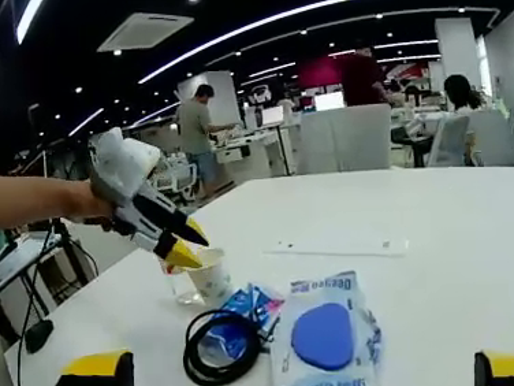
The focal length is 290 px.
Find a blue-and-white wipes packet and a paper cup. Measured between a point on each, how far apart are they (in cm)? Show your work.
Blue-and-white wipes packet: pixel (302, 385), depth ≈ 28.9 cm
Paper cup: pixel (211, 279), depth ≈ 43.3 cm
Offset across the image ≈ 16.8 cm
Depth offset = 43.3 − 28.9 = 14.4 cm
Distance = √(offset across the image² + depth offset²) = √(16.8² + 14.4²) = 22.1 cm
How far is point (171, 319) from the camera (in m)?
0.462
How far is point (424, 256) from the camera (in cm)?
49.6
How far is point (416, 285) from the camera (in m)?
0.427
